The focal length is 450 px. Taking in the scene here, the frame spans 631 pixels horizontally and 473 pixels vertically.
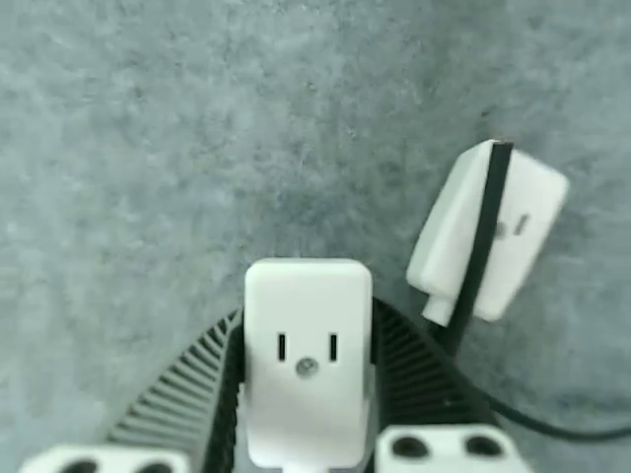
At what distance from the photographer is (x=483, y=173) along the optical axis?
13.9 centimetres

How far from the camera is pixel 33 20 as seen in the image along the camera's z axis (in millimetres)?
145

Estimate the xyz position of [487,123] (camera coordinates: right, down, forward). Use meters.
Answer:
(0.061, -0.037, 0.152)

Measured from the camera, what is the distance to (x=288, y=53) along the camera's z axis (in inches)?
5.80

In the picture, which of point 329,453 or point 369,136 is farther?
point 369,136

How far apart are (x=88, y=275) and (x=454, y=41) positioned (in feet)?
0.488

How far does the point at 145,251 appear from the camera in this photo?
16.0 cm

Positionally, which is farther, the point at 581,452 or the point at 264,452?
the point at 581,452

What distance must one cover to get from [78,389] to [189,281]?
0.062m

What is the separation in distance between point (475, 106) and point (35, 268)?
0.535ft

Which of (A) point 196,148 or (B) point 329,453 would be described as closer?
(B) point 329,453

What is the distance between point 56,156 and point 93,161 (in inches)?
0.48

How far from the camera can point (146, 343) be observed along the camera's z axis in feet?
0.550

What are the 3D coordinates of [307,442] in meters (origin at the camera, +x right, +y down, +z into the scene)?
(0.000, 0.052, 0.111)

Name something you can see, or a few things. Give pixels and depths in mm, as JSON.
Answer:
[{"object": "white socket", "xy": [307, 360], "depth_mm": 110}]

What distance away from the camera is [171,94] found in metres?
0.149

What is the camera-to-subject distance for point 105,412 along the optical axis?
17.3 cm

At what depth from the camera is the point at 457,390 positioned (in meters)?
0.088
